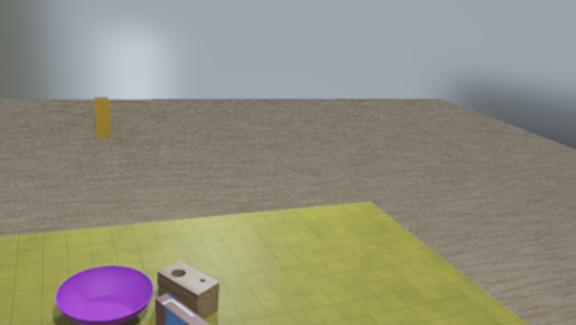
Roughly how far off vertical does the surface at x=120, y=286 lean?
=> 50°.
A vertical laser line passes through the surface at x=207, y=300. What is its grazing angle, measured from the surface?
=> 0°.
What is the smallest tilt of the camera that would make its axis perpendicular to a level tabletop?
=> 70°.
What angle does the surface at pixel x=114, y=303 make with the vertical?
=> 90°.
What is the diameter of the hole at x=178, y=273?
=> 2 cm.
